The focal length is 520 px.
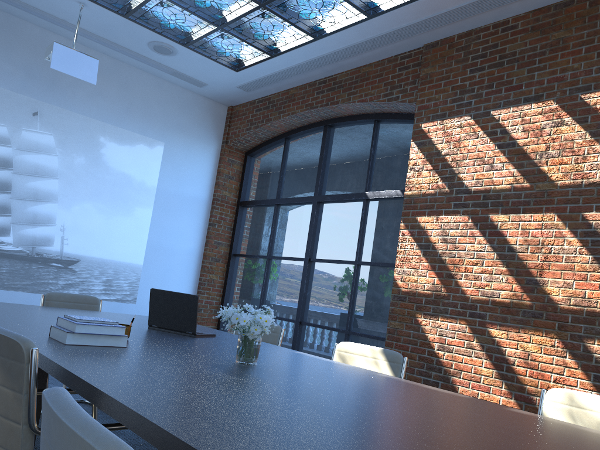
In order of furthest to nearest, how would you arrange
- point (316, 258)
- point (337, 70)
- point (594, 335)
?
point (316, 258)
point (337, 70)
point (594, 335)

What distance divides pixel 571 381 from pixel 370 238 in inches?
112

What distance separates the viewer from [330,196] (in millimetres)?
6743

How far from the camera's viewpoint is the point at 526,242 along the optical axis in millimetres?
4293

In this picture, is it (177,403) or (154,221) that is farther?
(154,221)

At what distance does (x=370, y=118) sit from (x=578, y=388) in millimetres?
3895

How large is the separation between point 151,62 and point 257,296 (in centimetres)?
354

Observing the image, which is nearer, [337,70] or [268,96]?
[337,70]

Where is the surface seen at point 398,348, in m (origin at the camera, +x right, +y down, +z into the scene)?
(0.95, 1.00, 5.04)

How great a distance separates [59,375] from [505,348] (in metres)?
3.54

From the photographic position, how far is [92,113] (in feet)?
22.5

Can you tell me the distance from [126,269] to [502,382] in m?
5.10

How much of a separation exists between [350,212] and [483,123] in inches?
84.4

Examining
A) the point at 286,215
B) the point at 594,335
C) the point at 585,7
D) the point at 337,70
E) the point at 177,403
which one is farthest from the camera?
the point at 286,215

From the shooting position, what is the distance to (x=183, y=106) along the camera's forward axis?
25.4 feet

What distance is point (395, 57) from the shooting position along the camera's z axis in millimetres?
5800

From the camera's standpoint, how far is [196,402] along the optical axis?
5.21ft

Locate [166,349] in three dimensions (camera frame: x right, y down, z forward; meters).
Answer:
(-0.69, 0.54, 2.68)

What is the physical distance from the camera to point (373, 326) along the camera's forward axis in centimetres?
593

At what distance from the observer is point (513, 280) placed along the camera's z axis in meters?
4.32

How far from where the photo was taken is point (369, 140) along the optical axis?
6499mm

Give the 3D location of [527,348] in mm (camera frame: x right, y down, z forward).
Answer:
(1809, 822, 4137)

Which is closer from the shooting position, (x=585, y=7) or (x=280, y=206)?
(x=585, y=7)
